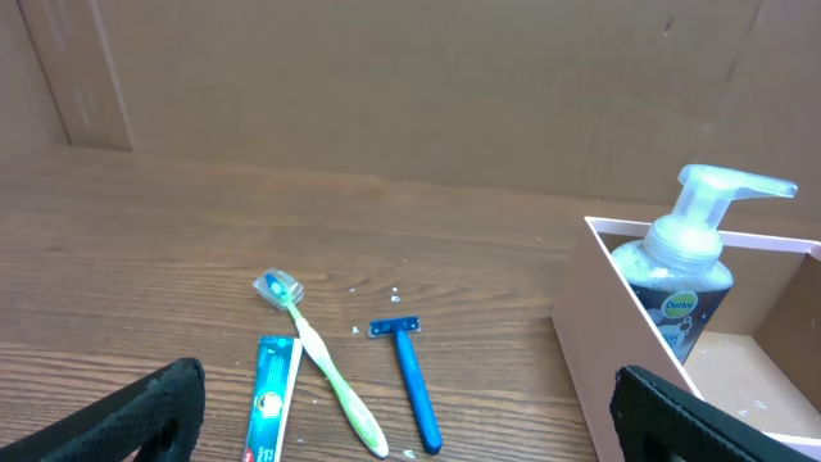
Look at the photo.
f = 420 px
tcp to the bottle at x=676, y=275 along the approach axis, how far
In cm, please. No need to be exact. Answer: 16cm or so.
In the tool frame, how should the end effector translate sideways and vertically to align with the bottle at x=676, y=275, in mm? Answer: It's 172mm right and 71mm down.
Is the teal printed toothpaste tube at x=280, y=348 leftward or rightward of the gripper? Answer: Going by the photo, left.
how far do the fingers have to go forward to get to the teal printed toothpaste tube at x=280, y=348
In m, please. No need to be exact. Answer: 0.16m more.
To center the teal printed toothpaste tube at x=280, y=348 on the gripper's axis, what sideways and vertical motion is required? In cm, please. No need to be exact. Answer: Shift 10cm left and 14cm down.
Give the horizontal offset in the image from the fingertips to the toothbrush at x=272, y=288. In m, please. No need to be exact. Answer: It's 0.12m left.
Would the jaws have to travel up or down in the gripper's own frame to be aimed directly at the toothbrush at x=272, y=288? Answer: Shift down.
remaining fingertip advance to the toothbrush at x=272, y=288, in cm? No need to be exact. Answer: 22cm more.
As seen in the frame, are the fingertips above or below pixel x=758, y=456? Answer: In the frame, the fingertips are above pixel x=758, y=456.
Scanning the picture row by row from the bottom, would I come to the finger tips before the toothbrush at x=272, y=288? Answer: Yes.
